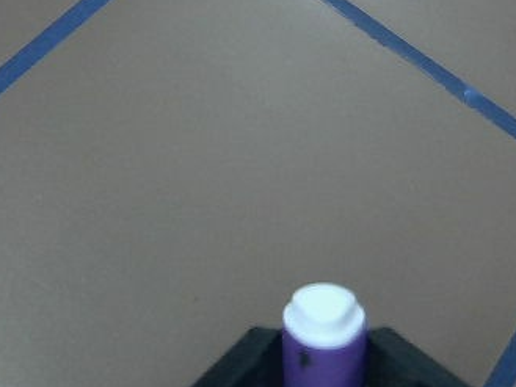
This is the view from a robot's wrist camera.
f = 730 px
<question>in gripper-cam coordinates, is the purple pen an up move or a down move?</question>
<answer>up</answer>
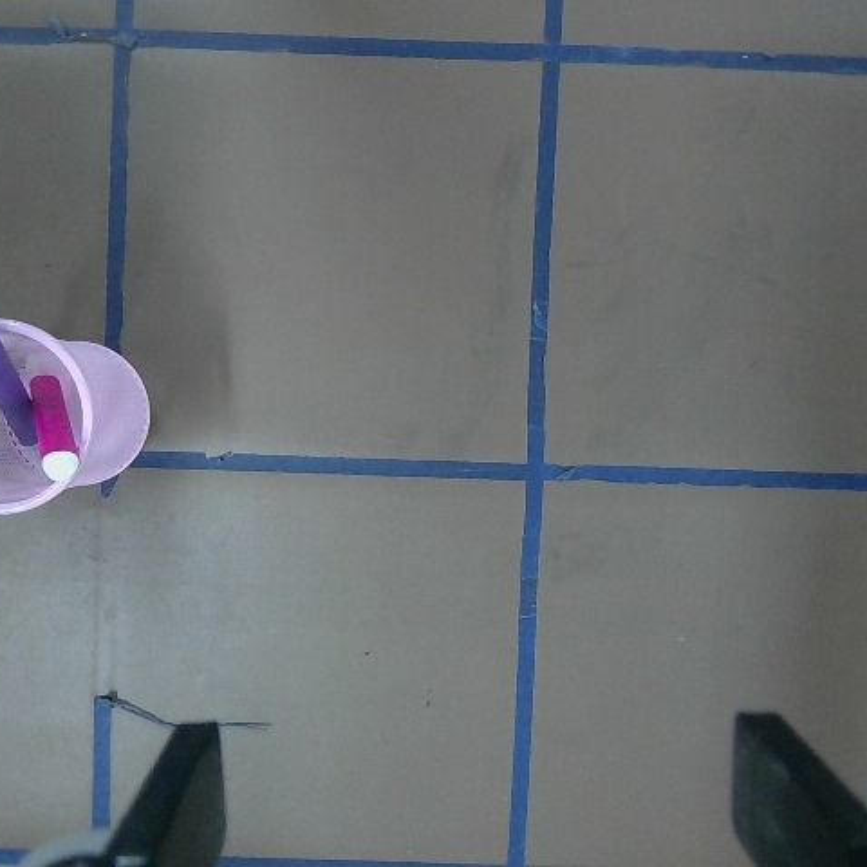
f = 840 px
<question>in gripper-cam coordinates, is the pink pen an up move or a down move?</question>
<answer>up</answer>
